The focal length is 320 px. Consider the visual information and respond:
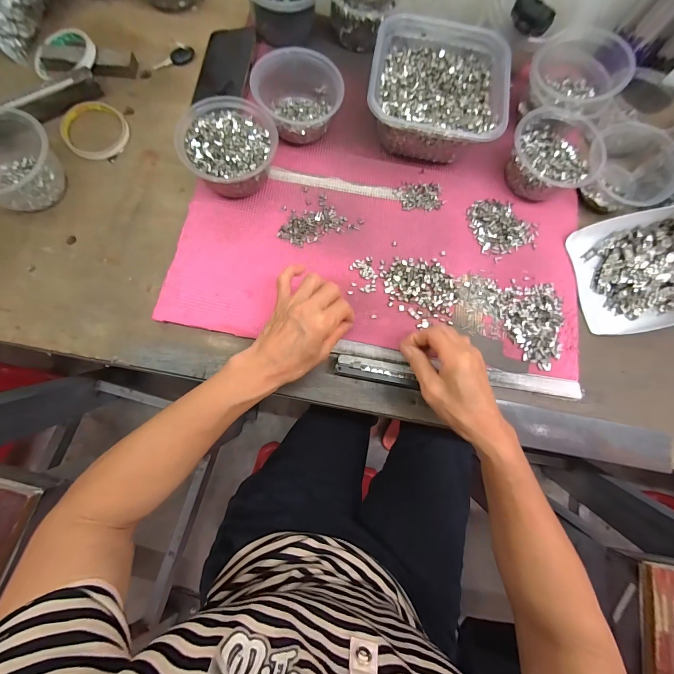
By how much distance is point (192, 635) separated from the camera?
224 mm

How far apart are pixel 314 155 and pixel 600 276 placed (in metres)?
0.423

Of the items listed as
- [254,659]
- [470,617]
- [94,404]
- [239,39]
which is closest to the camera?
[254,659]

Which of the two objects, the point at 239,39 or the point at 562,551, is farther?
the point at 239,39

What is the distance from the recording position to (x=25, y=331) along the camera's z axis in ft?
1.240

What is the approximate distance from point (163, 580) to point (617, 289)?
3.568 ft

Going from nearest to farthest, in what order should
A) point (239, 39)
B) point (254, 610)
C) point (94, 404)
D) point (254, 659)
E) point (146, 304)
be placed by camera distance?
point (254, 659)
point (254, 610)
point (146, 304)
point (239, 39)
point (94, 404)

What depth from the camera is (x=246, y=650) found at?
22.6cm

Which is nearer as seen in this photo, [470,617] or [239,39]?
[239,39]

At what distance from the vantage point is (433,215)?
1.448ft

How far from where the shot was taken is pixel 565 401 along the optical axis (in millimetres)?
408

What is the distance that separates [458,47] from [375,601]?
68.9 cm

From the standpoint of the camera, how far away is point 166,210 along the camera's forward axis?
0.422 m

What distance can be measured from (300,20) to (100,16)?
0.970 ft

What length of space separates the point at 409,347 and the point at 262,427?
802 millimetres

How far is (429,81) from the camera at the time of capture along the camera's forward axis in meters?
0.449

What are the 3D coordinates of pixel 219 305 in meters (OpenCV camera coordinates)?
(-0.144, -0.039, 0.395)

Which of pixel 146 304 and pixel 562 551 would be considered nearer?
pixel 562 551

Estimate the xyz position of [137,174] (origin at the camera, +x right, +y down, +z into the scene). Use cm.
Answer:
(-26.8, -21.9, 43.5)

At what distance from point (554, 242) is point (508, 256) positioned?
0.073m

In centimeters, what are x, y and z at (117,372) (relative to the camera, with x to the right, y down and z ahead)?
(-71.4, 11.6, 105.3)

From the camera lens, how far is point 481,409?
299 millimetres

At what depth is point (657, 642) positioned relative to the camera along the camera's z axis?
38.7 centimetres
